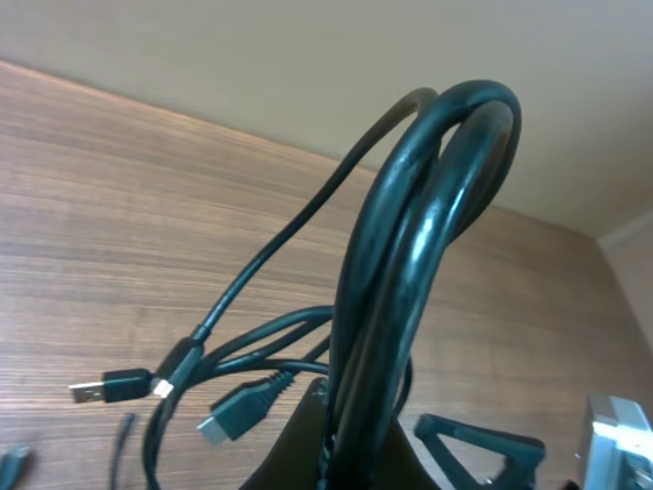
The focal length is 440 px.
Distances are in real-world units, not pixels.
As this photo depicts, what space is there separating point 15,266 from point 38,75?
0.25 metres

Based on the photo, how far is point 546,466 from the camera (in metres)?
0.57

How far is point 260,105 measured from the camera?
59.9 cm

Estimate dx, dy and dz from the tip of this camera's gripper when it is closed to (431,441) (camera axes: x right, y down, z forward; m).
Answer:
(0.067, 0.098, 0.197)

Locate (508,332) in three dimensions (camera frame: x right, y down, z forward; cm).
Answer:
(28.3, 13.6, 67.1)

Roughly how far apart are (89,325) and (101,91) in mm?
303

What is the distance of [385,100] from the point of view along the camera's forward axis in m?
0.61

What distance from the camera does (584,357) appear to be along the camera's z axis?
733 mm

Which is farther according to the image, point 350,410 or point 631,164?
point 631,164

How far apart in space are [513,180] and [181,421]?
0.67 m

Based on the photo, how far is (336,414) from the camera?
0.239 ft

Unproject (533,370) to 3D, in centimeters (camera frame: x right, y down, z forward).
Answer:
(31.6, 19.2, 65.4)

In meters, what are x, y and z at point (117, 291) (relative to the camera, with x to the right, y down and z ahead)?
(-0.202, 0.045, 0.436)

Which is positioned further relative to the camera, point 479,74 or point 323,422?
point 479,74

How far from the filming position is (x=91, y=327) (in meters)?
0.41

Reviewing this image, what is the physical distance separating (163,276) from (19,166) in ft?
0.59

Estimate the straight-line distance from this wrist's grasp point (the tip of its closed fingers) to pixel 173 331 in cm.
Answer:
38.1

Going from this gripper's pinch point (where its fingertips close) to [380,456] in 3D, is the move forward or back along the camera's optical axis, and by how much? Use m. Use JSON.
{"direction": "back", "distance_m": 0.033}

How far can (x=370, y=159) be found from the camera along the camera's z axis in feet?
2.30

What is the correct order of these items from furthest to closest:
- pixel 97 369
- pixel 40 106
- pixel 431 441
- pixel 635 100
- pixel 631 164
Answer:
pixel 631 164, pixel 635 100, pixel 40 106, pixel 97 369, pixel 431 441

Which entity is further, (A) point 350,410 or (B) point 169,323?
(B) point 169,323

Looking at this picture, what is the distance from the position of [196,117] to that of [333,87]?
0.19 metres

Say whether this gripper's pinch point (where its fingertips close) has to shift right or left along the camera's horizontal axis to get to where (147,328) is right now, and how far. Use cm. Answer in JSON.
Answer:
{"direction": "left", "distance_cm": 17.5}

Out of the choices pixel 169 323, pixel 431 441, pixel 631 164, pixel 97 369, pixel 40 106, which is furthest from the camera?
pixel 631 164

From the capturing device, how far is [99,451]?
364 millimetres

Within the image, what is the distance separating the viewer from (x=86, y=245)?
17.51 inches

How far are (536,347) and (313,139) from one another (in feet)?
1.57
